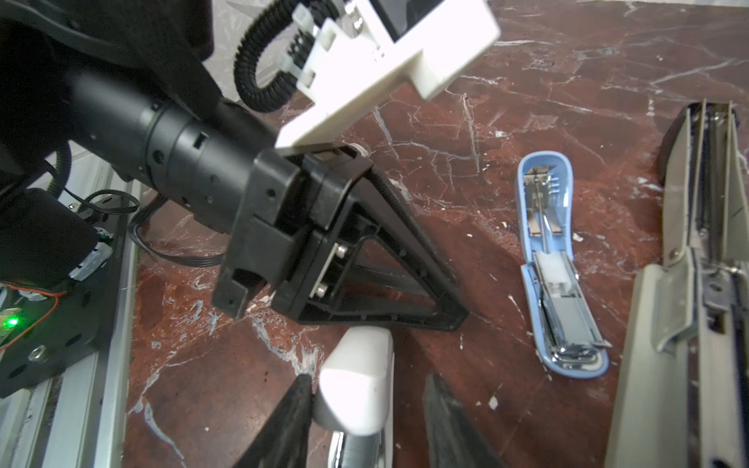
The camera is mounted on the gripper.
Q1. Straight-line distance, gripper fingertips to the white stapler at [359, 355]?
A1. 1 centimetre.

